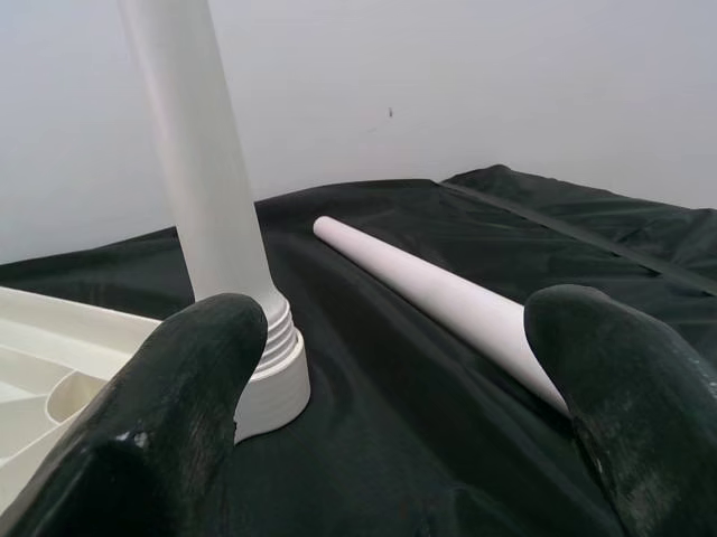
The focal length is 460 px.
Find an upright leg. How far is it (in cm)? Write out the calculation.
Position in the image: (196, 168)
Endpoints: (174, 221), (252, 199)
Size in the image = √((252 - 174)² + (221 - 199)²) = 81 px
True size ≈ 3.9 cm
Depth = focal length · true size / size in the image = 460 · 3.9 / 81 = 22.1 cm
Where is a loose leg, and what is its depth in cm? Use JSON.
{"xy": [448, 303], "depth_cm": 30.0}
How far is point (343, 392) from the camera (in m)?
0.283
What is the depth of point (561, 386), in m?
0.087
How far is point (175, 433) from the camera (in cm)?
6.2
